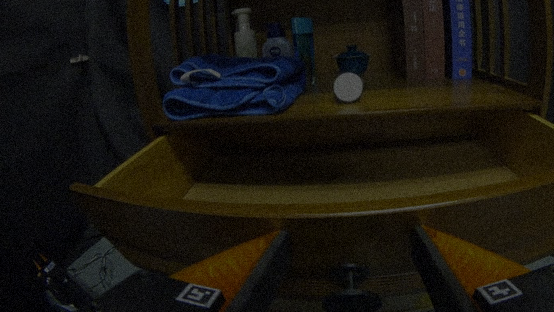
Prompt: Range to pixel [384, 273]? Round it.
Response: 15 centimeters

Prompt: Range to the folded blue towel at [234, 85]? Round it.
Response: 31 centimeters

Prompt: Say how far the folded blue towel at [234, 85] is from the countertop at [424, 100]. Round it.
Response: 23 centimeters

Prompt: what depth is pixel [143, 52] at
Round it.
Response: 31 centimeters

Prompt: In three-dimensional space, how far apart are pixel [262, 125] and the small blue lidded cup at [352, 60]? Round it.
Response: 27 centimeters

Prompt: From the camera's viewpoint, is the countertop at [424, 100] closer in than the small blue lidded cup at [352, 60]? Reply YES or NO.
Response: YES

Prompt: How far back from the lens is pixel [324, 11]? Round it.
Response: 51 centimeters

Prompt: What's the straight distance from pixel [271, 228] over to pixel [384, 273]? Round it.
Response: 8 centimeters

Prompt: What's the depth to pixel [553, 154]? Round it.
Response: 17 centimeters

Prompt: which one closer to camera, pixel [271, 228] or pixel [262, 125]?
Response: Pixel [271, 228]

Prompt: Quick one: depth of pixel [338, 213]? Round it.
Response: 13 centimeters

